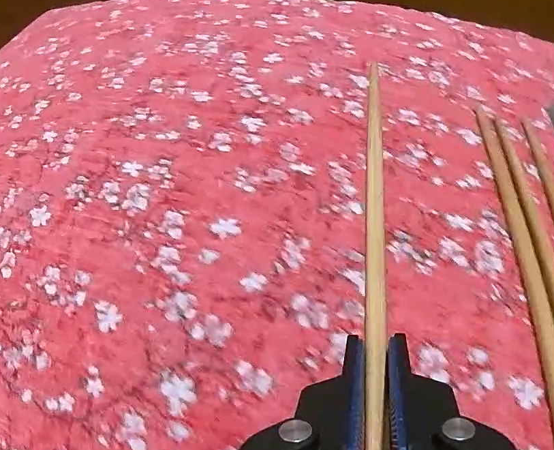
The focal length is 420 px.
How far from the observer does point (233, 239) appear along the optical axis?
0.159 m

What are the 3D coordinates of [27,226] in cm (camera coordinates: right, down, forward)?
(-11.6, -0.1, 16.9)

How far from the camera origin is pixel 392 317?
5.29 inches

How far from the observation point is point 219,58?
24.7 cm

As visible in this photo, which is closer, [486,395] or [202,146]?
[486,395]

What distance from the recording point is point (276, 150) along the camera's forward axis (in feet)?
0.623

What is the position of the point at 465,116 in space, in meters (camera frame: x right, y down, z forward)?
(0.100, -0.061, 0.207)

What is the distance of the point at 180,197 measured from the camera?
0.174 m

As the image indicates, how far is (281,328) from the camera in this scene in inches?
5.30

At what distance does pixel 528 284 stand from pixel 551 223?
4.3 cm

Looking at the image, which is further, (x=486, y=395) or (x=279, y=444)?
(x=486, y=395)

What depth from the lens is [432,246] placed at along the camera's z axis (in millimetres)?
152

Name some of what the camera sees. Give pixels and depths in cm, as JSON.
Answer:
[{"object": "red flowered cloth", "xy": [105, 243], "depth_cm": 16.0}, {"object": "chopstick", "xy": [375, 223], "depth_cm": 15.8}]

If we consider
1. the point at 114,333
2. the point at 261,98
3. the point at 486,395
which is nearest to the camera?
the point at 486,395

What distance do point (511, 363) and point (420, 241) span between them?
5.8cm

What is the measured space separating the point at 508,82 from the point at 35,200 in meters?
0.281

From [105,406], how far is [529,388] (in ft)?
0.459

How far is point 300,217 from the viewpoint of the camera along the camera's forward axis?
0.164 meters
